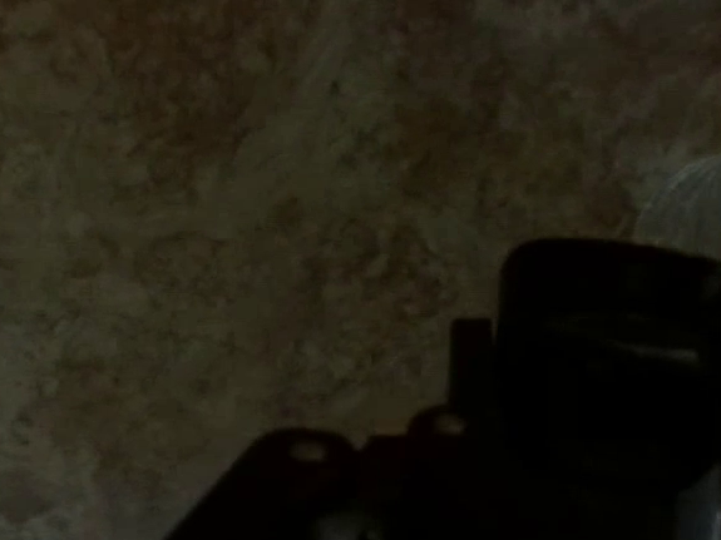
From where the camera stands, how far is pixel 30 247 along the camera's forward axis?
262 mm

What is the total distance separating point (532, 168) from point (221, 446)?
120mm

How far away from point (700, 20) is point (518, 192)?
7.3 cm

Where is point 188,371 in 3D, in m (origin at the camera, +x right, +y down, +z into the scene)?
(-0.048, 0.029, 0.267)

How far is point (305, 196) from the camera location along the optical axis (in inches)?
10.35

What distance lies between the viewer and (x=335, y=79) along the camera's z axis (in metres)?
0.260

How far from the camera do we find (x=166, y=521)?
0.889 ft

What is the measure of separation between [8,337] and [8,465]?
0.117 feet

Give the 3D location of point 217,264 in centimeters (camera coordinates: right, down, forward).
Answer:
(-3.9, -0.2, 26.4)

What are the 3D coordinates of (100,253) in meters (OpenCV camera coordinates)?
(-0.071, -0.005, 0.263)

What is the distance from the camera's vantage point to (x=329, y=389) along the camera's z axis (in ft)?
0.882

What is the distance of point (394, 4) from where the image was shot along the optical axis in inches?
10.15

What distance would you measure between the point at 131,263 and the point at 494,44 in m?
0.119

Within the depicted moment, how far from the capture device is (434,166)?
0.263 m

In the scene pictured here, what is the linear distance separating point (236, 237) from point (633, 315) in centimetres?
14.2

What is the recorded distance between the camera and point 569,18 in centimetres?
25.8

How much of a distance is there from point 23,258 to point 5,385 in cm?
3.5

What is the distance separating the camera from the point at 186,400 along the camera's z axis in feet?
0.878
